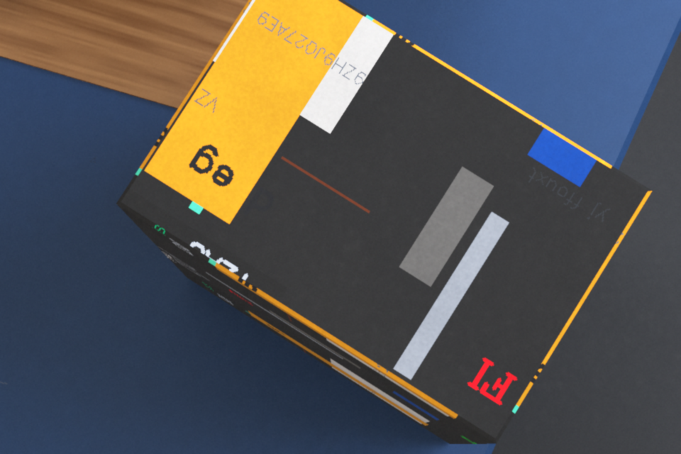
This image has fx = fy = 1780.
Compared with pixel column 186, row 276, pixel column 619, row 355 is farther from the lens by 82.0 centimetres.
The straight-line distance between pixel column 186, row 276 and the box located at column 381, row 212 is 16.9 centimetres.
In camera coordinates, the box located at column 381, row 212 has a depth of 36.9 centimetres.
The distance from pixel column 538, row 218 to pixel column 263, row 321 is 14.7 centimetres.
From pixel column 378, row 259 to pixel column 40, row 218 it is 19.7 centimetres.
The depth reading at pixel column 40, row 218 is 53.8 centimetres.
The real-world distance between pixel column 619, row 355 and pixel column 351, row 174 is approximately 100.5 centimetres.
